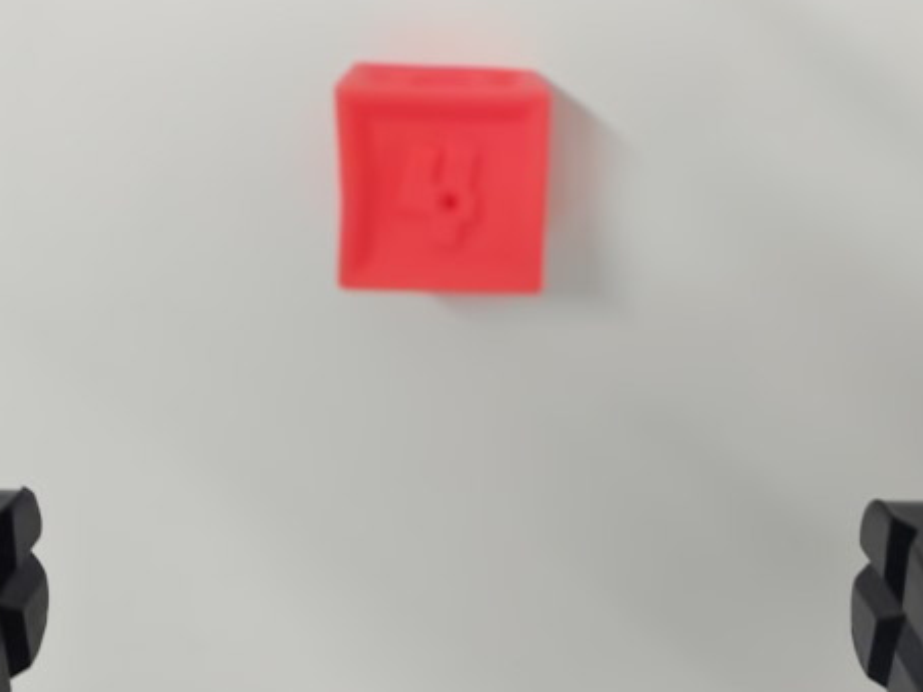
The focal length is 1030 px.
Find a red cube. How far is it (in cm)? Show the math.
Position in the image: (444, 147)
Endpoints: (436, 289), (445, 68)
Span in pixels = √((445 − 436)² + (289 − 68)²) = 221 px
Actual span ≈ 6.0 cm
Distance from the camera = focal length × actual span ÷ span in pixels = 1030 × 6.0 ÷ 221 = 28.0 cm
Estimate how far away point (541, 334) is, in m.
0.321
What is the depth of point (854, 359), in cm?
32.5
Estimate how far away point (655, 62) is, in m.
0.298
